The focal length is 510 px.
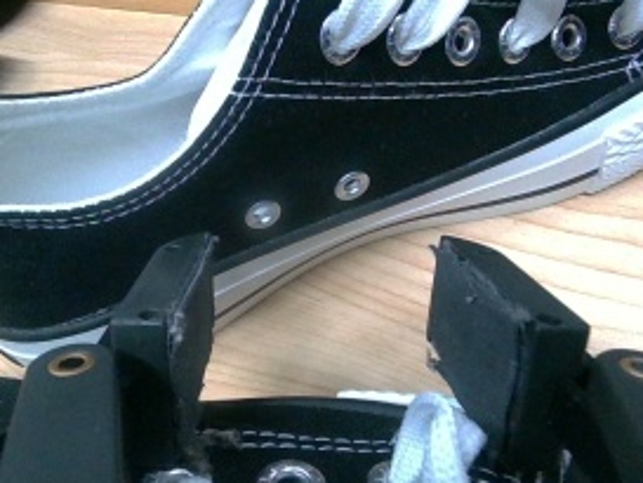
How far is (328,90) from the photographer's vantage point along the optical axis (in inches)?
4.15

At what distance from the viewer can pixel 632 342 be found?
0.13 metres

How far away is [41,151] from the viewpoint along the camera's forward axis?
0.437 feet

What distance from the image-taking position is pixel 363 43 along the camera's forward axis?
0.10m

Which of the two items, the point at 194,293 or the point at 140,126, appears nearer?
the point at 194,293

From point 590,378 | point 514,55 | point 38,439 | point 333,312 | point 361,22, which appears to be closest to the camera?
point 38,439

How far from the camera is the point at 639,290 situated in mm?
140

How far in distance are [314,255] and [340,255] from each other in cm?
2.1

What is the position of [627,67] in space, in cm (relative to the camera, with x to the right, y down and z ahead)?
(7.8, -4.4, 13.9)

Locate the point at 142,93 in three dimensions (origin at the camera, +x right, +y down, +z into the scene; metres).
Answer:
(-0.048, -0.040, 0.135)

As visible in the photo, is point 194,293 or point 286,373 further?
point 286,373

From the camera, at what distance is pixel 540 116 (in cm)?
13.5

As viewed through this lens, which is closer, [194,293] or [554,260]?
[194,293]

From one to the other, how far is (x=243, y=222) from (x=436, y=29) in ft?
0.19

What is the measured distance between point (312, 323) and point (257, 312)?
0.056ft

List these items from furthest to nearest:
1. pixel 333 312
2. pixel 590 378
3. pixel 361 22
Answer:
pixel 333 312 > pixel 361 22 > pixel 590 378

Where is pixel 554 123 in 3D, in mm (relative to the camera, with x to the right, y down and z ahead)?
(59, -30, 137)

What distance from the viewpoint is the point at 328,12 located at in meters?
0.10

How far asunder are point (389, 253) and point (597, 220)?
0.06 m

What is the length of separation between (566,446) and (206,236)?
0.08 metres

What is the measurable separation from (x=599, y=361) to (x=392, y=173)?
2.61 inches

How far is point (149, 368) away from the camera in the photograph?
0.230ft

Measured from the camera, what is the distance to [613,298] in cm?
14.0
